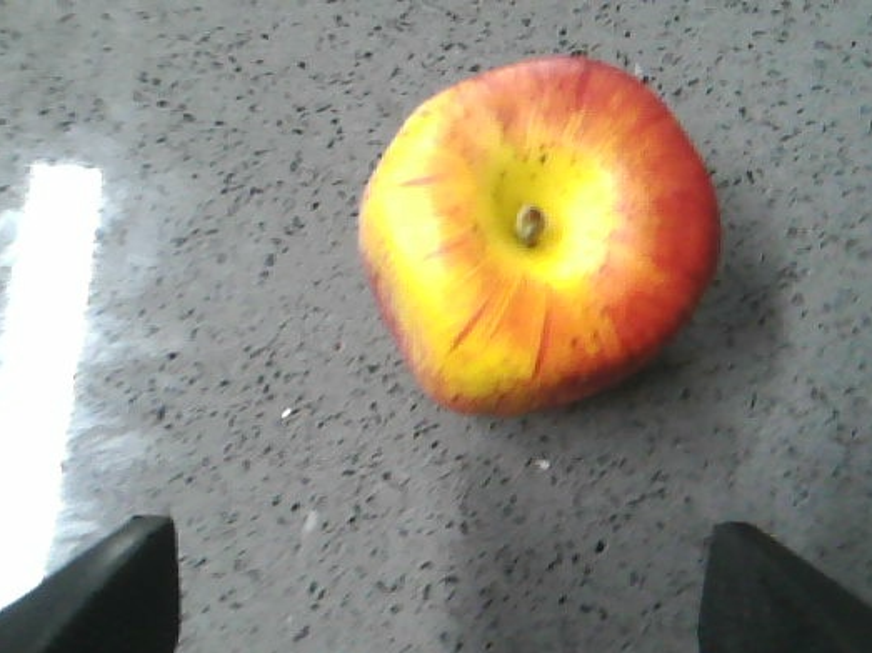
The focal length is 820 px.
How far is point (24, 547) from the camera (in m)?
0.204
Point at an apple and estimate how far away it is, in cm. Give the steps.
Pixel: (541, 220)
Endpoints: (381, 310), (696, 153)
Apparent size = sqrt((696 - 381)^2 + (310 - 153)^2) = 352 px
Actual size ≈ 6.5 cm
Distance from the camera = focal length * actual size / apparent size = 820 * 6.5 / 352 = 15.1 cm
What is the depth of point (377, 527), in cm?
20.1
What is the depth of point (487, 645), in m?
0.198
